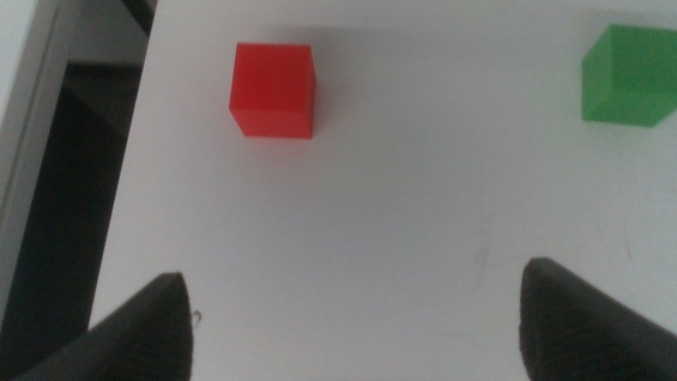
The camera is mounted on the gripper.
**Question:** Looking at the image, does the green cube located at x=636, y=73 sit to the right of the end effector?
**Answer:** Yes

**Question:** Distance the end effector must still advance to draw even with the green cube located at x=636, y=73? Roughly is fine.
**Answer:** Around 24 centimetres

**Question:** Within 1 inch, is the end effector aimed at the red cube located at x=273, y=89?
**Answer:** No

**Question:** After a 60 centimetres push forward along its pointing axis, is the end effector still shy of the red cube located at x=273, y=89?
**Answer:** No

